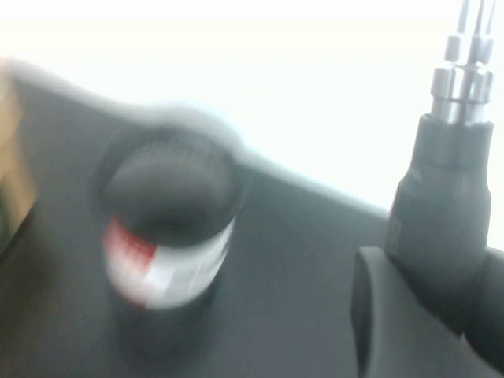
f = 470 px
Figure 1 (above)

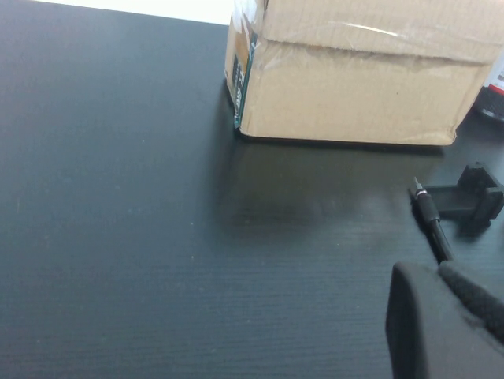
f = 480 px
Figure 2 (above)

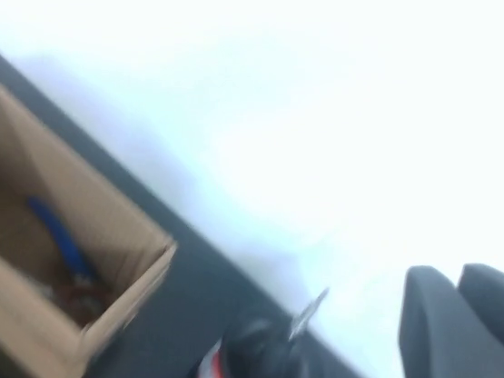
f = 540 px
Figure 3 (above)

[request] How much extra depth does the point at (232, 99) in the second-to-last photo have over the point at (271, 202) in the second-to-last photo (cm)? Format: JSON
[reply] {"estimate_cm": 10.5}
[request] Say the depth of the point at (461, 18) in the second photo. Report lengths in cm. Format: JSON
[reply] {"estimate_cm": 34.8}
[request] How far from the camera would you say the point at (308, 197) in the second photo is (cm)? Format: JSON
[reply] {"estimate_cm": 35.8}
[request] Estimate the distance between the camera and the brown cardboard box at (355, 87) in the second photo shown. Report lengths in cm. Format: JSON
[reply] {"estimate_cm": 38.3}
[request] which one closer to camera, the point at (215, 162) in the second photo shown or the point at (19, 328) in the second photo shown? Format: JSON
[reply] {"estimate": "point at (19, 328) in the second photo shown"}
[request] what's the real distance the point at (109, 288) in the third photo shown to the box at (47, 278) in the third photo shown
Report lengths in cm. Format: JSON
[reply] {"estimate_cm": 6.6}
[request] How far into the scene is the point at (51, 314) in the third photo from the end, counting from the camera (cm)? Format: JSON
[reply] {"estimate_cm": 43.4}
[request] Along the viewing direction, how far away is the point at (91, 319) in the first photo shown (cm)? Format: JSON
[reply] {"estimate_cm": 44.0}
